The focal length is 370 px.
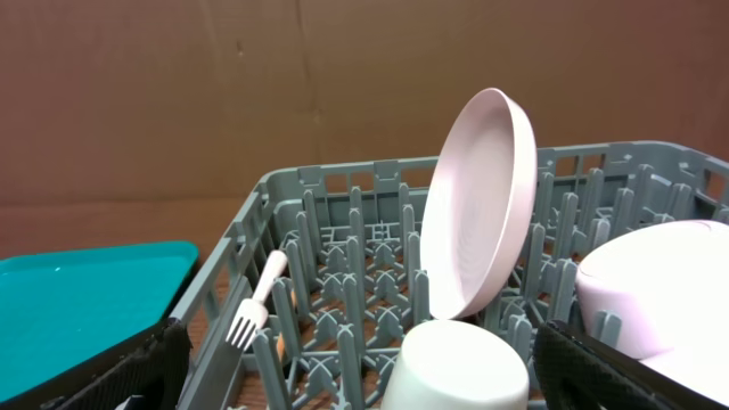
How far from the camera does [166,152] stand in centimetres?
64.3

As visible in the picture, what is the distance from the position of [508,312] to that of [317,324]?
162mm

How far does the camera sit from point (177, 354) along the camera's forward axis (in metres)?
0.089

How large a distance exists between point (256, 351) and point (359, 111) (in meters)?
0.432

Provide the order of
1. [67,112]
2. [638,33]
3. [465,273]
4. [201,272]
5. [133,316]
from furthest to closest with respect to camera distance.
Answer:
[67,112], [638,33], [133,316], [465,273], [201,272]

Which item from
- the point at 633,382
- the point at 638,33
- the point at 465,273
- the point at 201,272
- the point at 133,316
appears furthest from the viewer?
the point at 638,33

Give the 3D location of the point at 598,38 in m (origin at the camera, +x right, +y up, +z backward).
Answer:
(0.332, 0.231, -0.511)

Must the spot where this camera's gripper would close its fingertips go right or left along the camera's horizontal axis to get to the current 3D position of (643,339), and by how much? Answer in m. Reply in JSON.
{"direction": "right", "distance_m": 0.171}

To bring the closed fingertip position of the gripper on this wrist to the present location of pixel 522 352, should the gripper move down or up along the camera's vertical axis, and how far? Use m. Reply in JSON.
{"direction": "down", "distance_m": 0.056}

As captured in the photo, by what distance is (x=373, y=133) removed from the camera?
1.947 feet

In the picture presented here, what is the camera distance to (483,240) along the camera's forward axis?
0.981 ft

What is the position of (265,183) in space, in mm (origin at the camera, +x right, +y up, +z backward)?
(-112, 23, -434)

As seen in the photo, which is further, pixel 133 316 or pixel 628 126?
pixel 628 126

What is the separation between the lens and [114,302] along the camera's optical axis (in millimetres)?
412

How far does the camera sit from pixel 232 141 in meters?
0.623

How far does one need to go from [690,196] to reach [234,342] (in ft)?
1.591

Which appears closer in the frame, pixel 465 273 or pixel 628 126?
pixel 465 273

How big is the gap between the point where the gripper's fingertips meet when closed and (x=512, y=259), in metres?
0.154

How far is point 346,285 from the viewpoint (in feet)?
0.882

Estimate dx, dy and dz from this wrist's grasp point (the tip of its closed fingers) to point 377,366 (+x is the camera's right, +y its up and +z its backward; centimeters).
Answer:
(1.3, -9.2, -19.2)

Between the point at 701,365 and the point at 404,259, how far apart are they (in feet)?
0.797

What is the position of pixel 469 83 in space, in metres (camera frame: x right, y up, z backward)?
(0.162, 0.178, -0.549)

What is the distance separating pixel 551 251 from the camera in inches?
16.39

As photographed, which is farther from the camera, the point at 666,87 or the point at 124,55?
the point at 124,55

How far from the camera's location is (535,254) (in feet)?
1.070

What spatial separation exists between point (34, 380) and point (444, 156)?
42.5cm

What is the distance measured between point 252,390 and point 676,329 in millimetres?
291
